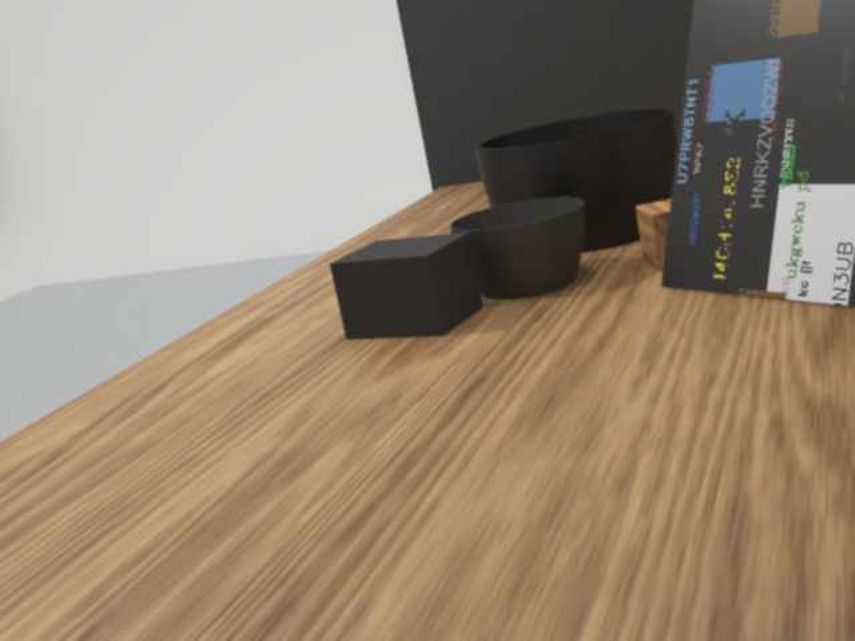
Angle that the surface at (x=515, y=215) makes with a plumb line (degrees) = 8
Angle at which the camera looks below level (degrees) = 15
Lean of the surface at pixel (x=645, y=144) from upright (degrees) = 3
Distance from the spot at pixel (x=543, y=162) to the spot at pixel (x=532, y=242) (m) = 0.13
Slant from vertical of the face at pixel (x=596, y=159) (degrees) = 3
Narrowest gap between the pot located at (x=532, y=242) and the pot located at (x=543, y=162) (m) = 0.03
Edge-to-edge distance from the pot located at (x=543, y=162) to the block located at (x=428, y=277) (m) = 0.13
